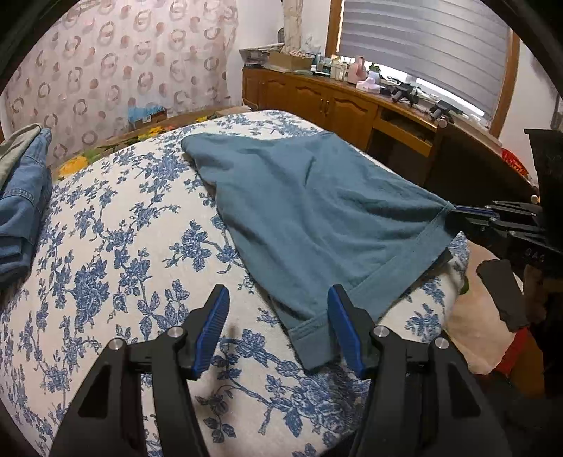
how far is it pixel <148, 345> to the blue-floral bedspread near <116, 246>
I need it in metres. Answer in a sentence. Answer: The actual distance between pixel <148, 345> and the blue-floral bedspread near <116, 246> is close to 0.147 metres.
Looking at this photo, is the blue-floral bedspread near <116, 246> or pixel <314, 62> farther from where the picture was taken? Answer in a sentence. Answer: Looking at the blue-floral bedspread near <116, 246> and pixel <314, 62>, the one further back is pixel <314, 62>.
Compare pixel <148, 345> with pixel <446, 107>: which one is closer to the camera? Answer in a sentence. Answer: Of the two, pixel <148, 345> and pixel <446, 107>, the one nearest the camera is pixel <148, 345>.
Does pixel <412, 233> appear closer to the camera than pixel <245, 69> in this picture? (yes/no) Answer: Yes
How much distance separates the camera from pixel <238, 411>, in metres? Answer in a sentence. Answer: The estimated depth of pixel <238, 411> from the camera is 0.095 metres.
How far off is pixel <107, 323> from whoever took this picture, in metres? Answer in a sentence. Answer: The camera sees pixel <107, 323> at a depth of 0.117 metres.
